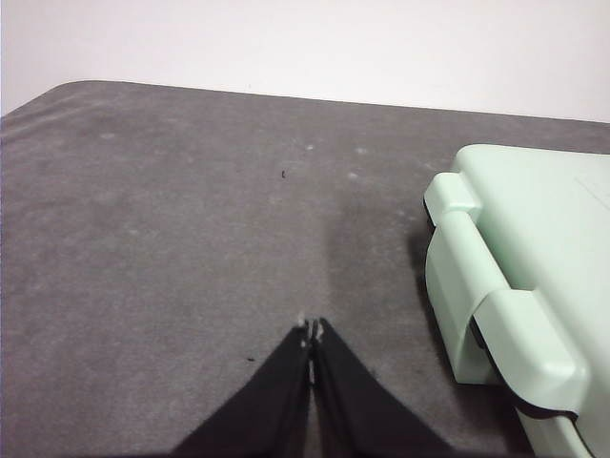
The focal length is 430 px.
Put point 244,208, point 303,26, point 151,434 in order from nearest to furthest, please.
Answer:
point 151,434 < point 244,208 < point 303,26

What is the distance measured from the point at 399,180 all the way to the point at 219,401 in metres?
0.311

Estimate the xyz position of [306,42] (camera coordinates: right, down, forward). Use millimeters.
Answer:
(-8, -273, 635)

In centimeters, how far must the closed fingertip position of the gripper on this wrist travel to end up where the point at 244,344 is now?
15.2

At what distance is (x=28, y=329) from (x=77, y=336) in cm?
3.1

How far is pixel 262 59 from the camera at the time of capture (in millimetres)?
648

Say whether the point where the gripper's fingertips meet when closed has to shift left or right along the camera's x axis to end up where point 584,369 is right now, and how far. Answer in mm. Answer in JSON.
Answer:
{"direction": "right", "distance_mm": 104}

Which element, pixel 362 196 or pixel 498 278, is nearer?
pixel 498 278

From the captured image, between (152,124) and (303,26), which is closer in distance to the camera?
(152,124)

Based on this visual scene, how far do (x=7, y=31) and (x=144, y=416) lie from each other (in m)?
0.668

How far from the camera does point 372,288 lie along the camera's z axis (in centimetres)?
31.5

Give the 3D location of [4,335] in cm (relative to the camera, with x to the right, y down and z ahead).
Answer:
(-18.0, 6.2, 25.4)

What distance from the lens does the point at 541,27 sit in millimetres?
617

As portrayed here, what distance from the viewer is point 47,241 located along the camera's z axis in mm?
329

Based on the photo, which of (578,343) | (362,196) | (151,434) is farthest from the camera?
(362,196)

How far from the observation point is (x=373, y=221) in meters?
0.392

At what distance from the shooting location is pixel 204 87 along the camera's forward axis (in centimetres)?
67.2

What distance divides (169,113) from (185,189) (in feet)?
0.710

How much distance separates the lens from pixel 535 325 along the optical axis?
188 millimetres

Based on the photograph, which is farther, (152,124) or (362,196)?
(152,124)

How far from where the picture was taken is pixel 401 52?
64.0cm

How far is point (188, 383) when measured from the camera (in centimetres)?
23.8

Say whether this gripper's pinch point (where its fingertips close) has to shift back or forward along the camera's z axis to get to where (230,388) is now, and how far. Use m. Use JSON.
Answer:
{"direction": "forward", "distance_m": 0.113}

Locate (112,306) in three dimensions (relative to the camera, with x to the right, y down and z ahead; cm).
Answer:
(-12.8, 5.0, 28.0)

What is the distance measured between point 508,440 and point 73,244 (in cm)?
31.6

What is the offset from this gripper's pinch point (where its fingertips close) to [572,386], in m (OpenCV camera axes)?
(0.100, 0.032, 0.046)

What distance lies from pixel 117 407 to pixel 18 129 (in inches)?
16.41
